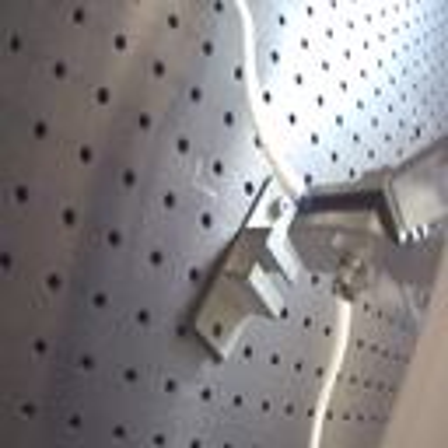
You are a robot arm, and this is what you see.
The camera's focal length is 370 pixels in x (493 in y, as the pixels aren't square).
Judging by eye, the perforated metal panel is 18.3 cm from the camera.
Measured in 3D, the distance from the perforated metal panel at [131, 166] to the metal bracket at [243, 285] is 7.7 cm.
